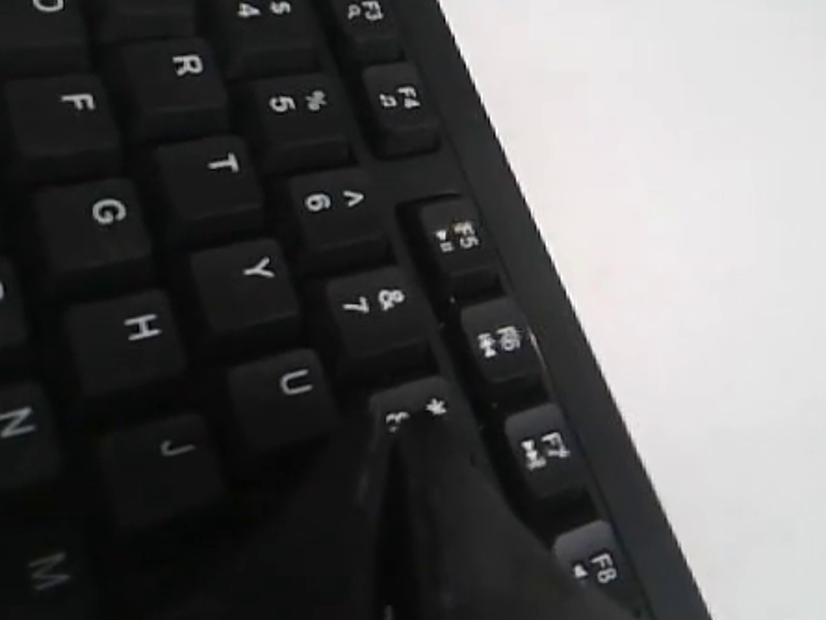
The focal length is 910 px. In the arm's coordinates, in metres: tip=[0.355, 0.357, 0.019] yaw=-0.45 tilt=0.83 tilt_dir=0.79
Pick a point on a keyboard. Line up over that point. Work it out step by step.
Keyboard: at (154, 197)
Where the gripper would land: (367, 535)
Offset right in the image: about -0.034 m
Offset up in the image: about 0.048 m
Image right, in the arm's axes = (cos(yaw), sin(yaw)) = (cos(-0.45), sin(-0.45)) = (0.900, -0.435)
Image up, in the arm's axes = (-sin(yaw), cos(yaw)) = (0.435, 0.900)
Move = offset right * image right + offset up * image up = -0.034 * (0.900, -0.435) + 0.048 * (0.435, 0.900) = (-0.010, 0.058) m
New position = tip + move = (0.355, 0.357) + (-0.010, 0.058) = (0.345, 0.415) m
Distance to move = sqrt((-0.010)^2 + 0.058^2) = 0.059 m
Lined up already (within 0.02 m)? 0.059 >= 0.02, so no
